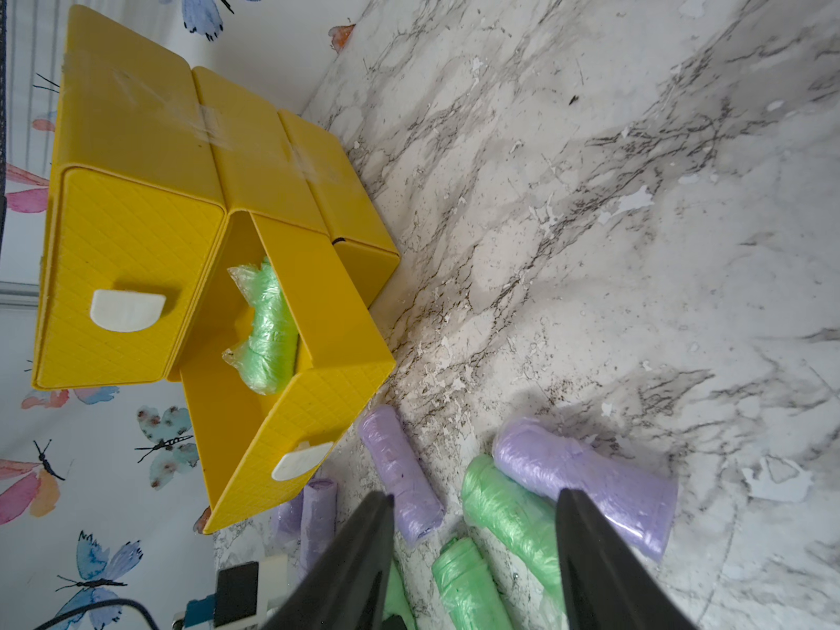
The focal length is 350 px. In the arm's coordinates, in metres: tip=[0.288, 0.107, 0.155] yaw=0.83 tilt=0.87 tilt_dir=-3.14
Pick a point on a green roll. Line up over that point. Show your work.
Green roll: pixel (471, 598)
Where the gripper would land: (627, 432)
Error right in the picture ≈ -0.101 m
Error up in the picture ≈ -0.112 m
Picture right, in the arm's axes = (cos(yaw), sin(yaw)) = (cos(0.83), sin(0.83)) = (0.675, 0.738)
Picture up, in the arm's axes = (-sin(yaw), cos(yaw)) = (-0.738, 0.675)
Move = error right × picture right + error up × picture up = -0.101 × (0.675, 0.738) + (-0.112) × (-0.738, 0.675) = (0.014, -0.150) m
Goal = tip + move = (0.288, 0.107) + (0.014, -0.150) = (0.302, -0.043) m
Distance to move = √(0.014² + (-0.150)²) = 0.151 m
Lined up before the move (within 0.02 m)? 0.151 ≥ 0.02, so no
